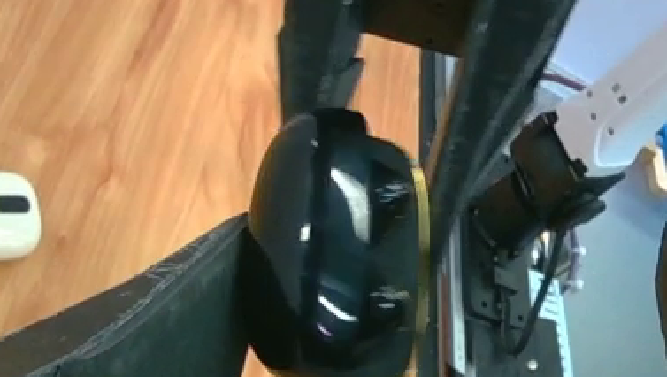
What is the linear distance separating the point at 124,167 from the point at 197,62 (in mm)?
125

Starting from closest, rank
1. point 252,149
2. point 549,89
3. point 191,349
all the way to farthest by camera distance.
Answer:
point 191,349, point 252,149, point 549,89

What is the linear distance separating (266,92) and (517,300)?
28.3 centimetres

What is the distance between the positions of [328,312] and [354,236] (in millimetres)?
15

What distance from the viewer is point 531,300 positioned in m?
0.682

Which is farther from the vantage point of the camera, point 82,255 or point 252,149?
point 252,149

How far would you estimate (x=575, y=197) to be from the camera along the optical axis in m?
0.599

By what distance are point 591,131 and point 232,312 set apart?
0.492 metres

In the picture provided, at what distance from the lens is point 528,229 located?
664 millimetres

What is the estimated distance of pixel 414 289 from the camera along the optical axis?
143 mm

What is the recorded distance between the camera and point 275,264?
13.6cm

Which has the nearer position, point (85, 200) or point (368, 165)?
point (368, 165)

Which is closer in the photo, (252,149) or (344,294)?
(344,294)

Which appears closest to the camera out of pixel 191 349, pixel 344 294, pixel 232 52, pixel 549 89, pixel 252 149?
pixel 191 349

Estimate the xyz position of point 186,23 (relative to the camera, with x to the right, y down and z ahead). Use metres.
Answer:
(-0.118, -0.136, 0.653)

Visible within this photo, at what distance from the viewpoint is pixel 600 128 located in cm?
56.2

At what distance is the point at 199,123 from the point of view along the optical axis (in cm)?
60.5

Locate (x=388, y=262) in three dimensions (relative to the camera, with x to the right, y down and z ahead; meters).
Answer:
(0.010, 0.013, 0.141)

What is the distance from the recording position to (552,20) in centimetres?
15.4

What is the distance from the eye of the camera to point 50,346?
0.090 metres

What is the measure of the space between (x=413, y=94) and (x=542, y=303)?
0.245m

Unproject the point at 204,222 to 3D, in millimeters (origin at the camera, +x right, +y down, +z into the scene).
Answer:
(-87, 23, 560)

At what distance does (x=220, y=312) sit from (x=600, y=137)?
19.41 inches
